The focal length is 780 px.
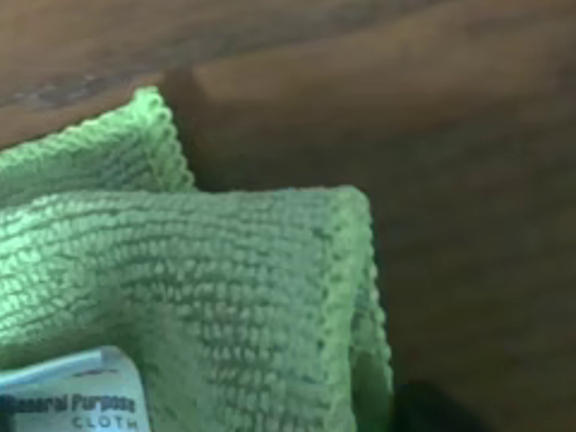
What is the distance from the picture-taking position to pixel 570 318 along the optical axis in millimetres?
109

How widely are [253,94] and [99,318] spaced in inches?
1.68

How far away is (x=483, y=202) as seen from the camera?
0.112 meters

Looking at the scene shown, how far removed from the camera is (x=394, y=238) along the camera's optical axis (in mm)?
113

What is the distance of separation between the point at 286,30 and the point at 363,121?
1.9 centimetres

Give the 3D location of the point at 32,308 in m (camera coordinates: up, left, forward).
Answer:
(-0.012, 0.033, 0.099)

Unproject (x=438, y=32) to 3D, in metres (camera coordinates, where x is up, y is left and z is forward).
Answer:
(0.027, -0.021, 0.115)

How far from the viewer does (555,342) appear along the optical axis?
4.28 inches

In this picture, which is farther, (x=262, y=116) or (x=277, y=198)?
(x=262, y=116)

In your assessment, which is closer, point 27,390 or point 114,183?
point 27,390

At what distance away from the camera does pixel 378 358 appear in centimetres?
9.5

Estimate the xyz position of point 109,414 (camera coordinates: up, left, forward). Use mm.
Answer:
(-24, 22, 93)

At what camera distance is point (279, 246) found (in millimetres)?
86

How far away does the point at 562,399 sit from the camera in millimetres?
108

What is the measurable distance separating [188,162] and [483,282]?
0.150 ft

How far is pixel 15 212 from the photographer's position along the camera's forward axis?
0.099 m

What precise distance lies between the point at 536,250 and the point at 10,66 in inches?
3.39

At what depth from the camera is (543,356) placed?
0.356ft

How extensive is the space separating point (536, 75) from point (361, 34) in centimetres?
2.5

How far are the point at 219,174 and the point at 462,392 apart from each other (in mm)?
45
